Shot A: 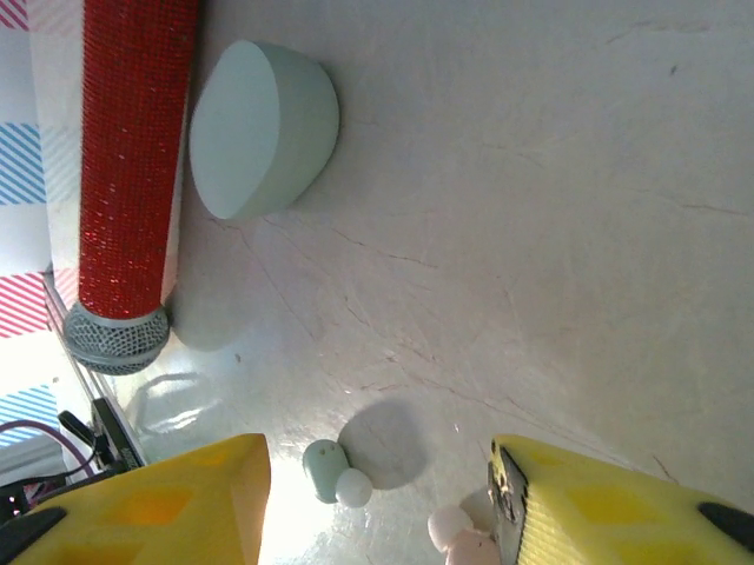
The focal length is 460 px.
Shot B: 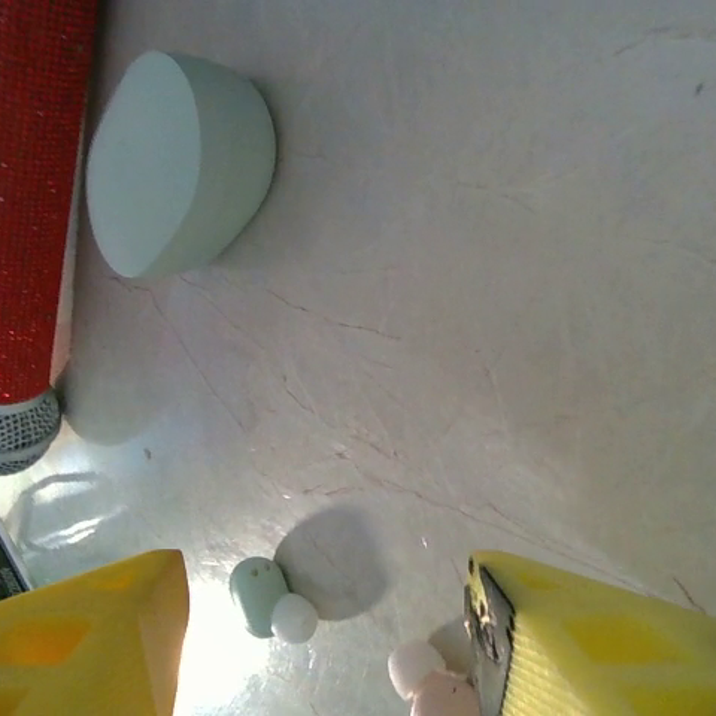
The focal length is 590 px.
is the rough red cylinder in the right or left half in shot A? Left.
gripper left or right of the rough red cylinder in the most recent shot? Right.
